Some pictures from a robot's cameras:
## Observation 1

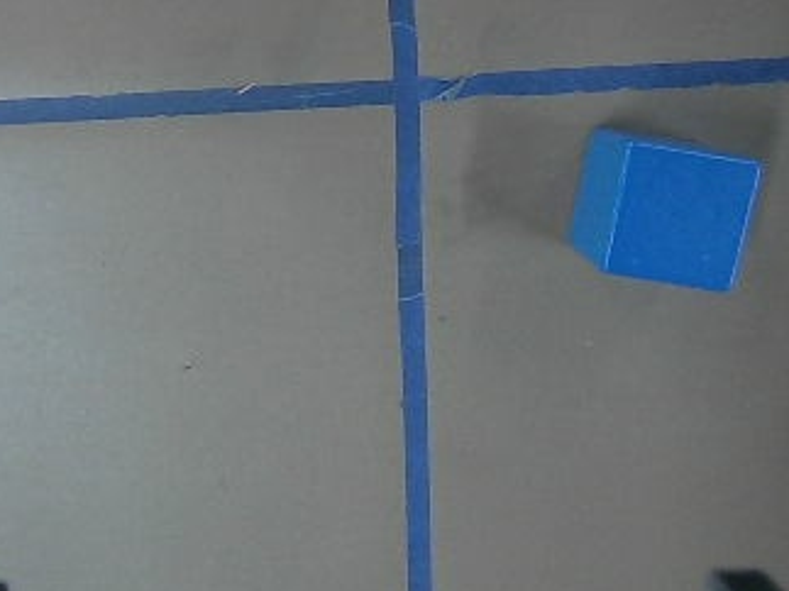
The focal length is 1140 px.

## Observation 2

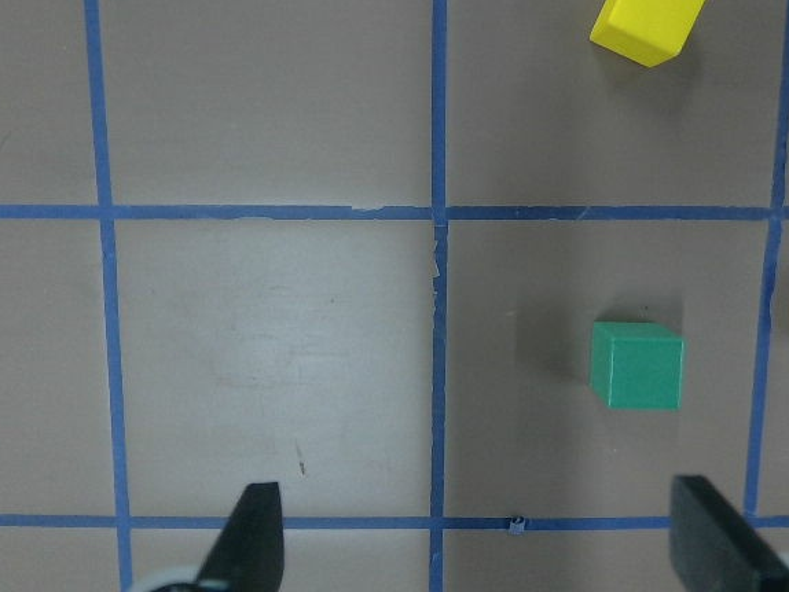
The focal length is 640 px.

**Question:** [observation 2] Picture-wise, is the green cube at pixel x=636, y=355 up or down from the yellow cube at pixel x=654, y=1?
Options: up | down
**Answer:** down

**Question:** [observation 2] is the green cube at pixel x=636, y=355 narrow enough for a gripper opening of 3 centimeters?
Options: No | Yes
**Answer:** No

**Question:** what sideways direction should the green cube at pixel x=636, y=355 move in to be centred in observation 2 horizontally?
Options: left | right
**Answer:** left

